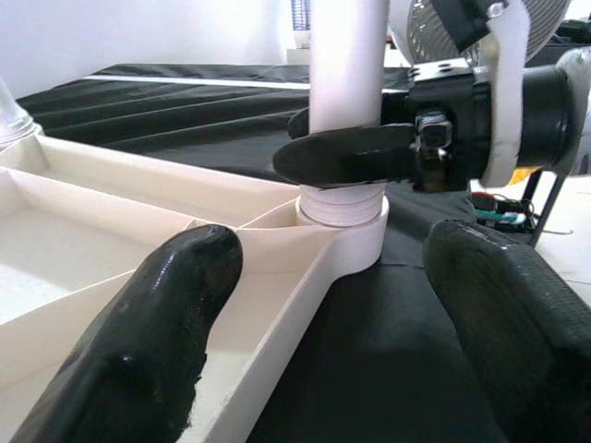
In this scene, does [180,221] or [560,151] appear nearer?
[560,151]

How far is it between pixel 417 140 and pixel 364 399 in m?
0.120

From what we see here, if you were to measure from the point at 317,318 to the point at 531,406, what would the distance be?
154 millimetres

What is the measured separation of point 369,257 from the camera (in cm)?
24.1

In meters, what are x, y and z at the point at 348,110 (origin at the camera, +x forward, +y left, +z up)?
(0.197, -0.026, 0.056)

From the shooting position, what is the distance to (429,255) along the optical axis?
95 mm

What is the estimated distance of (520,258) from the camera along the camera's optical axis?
2.75 inches

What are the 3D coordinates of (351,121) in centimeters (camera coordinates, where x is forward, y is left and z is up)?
(20.0, -2.8, 5.1)

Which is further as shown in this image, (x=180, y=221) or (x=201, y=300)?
(x=180, y=221)

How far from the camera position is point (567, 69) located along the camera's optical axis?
0.526 feet

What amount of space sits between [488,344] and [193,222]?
0.573 feet

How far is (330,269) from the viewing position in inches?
8.86

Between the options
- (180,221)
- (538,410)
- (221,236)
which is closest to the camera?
(538,410)

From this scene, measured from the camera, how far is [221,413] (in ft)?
0.395

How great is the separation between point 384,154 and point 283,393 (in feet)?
0.395

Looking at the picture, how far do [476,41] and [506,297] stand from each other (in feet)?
0.452

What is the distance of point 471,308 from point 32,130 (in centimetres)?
43.8

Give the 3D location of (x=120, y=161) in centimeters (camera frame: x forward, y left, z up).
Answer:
(32.6, 15.5, 4.9)

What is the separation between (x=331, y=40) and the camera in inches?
7.26

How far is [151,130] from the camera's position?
53.2cm

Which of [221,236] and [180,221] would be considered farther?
[180,221]

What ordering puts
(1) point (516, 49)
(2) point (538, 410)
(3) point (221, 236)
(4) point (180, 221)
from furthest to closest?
(4) point (180, 221), (1) point (516, 49), (3) point (221, 236), (2) point (538, 410)

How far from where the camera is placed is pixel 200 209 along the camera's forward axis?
30.5 centimetres
